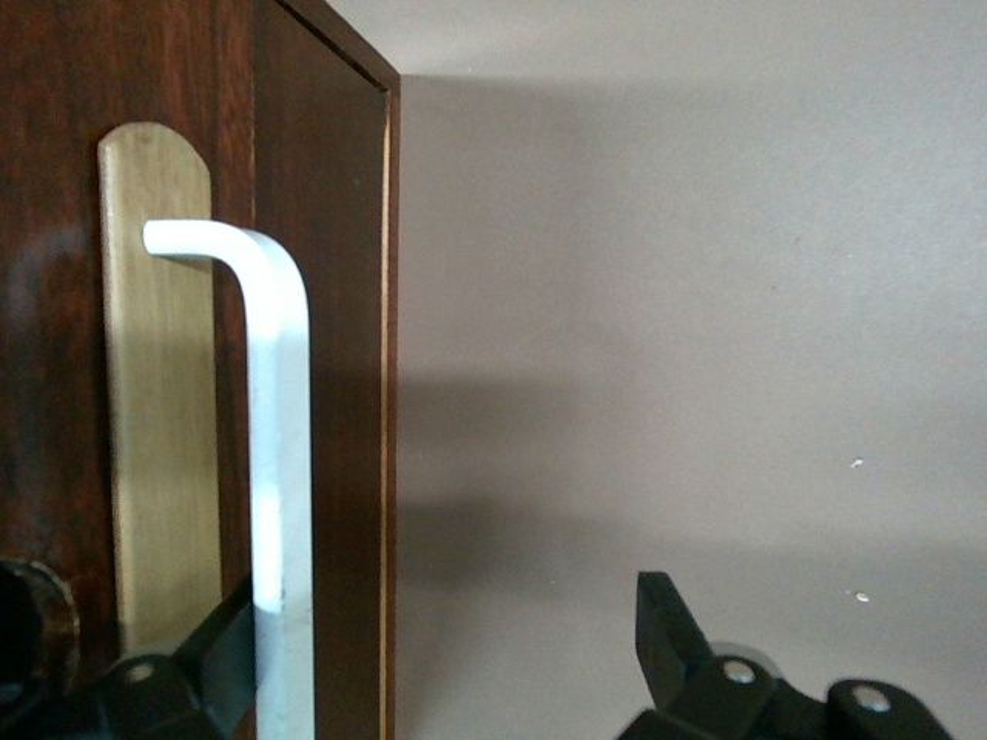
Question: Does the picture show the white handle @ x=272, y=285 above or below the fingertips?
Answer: above

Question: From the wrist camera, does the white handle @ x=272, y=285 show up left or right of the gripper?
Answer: left

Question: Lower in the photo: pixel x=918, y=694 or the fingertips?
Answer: pixel x=918, y=694

